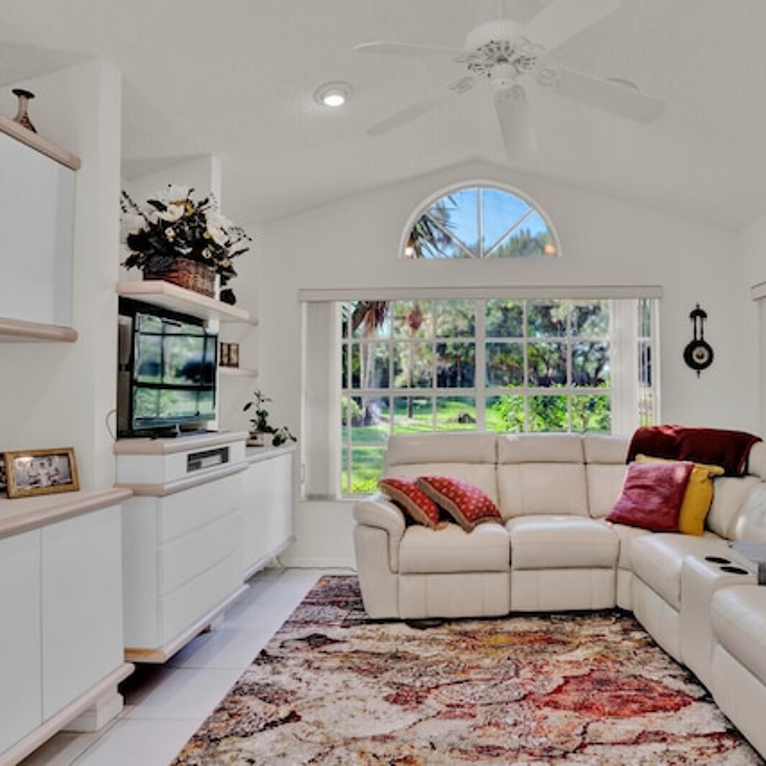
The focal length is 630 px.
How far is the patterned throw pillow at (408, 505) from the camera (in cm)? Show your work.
Edge pixels: (388, 477), (439, 528)
Physical span ~ 41.3 cm
Span in pixels = sqrt((439 - 388)**2 + (528 - 477)**2) = 72 px
Depth = focal length * physical span / span in pixels = 630 * 41.3 / 72 = 361.4 cm
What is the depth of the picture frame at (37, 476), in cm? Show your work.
Edge pixels: (5, 475), (76, 467)
Physical span ~ 25.7 cm
Span in pixels = sqrt((76 - 5)**2 + (475 - 467)**2) = 71 px
Depth = focal length * physical span / span in pixels = 630 * 25.7 / 71 = 228.0 cm
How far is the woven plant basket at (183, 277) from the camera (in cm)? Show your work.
Edge pixels: (142, 269), (215, 289)
Physical span ~ 34.6 cm
Span in pixels = sqrt((215 - 142)**2 + (289 - 269)**2) = 76 px
Depth = focal length * physical span / span in pixels = 630 * 34.6 / 76 = 286.8 cm
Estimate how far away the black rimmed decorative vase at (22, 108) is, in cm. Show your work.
Edge pixels: (23, 88), (25, 128)
Physical span ~ 14.5 cm
Span in pixels = sqrt((25 - 23)**2 + (128 - 88)**2) = 40 px
Depth = focal length * physical span / span in pixels = 630 * 14.5 / 40 = 228.4 cm
